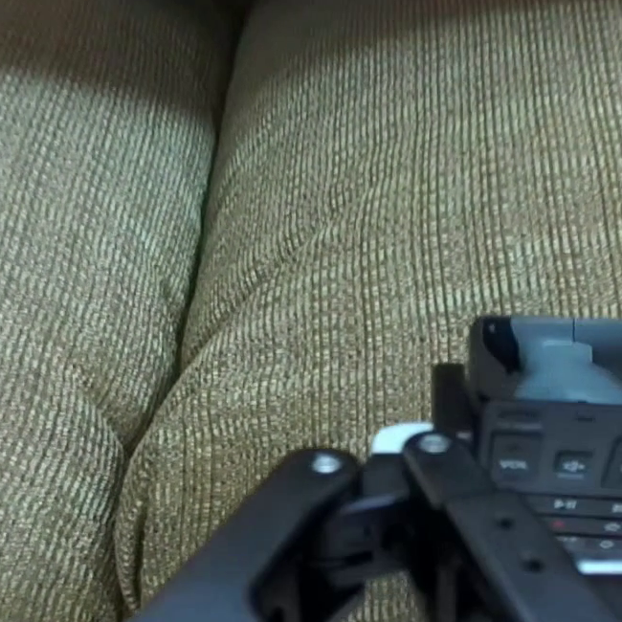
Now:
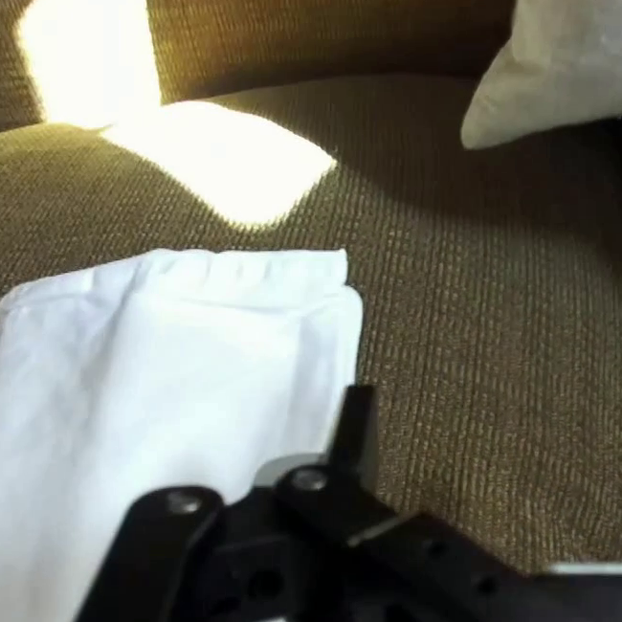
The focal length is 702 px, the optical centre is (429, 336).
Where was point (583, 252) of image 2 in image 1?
[116, 96]
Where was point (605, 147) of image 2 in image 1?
[192, 16]
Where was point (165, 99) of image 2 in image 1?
out of view
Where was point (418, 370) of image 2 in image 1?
out of view
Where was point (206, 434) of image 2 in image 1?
out of view
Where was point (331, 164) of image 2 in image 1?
out of view
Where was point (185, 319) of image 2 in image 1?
out of view
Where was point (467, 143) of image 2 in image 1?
out of view
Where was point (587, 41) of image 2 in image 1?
out of view
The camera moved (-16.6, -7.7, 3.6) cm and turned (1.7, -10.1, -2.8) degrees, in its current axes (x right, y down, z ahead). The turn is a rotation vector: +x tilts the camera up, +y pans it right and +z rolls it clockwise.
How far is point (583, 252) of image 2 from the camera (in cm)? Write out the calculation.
Same point in image 1: (116, 96)
Lens distortion: small
Corrected for the turn = (116, 96) rotated by (-1.7, 10.1, 2.8) degrees = (268, 121)
Shift in x = 268 - 583 = -315 px
Pixels from centre = 268 - 429 = -161 px
Depth = (focal length * move right - pixels from centre * move ahead) / shift = (702 * (-16.6) - (-161) * 3.6) / (-315) = (-11653.2 - (-579.6)) / (-315) = -11073.6 / (-315) = 35.2 cm
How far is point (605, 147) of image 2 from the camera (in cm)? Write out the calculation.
Same point in image 1: (192, 16)
Lens distortion: small
Corrected for the turn = (192, 16) rotated by (-1.7, 10.1, 2.8) degrees = (340, 45)
Shift in x = 340 - 605 = -265 px
Pixels from centre = 340 - 429 = -89 px
Depth = (focal length * move right - pixels from centre * move ahead) / shift = (702 * (-16.6) - (-89) * 3.6) / (-265) = (-11653.2 - (-320.4)) / (-265) = -11332.8 / (-265) = 42.8 cm
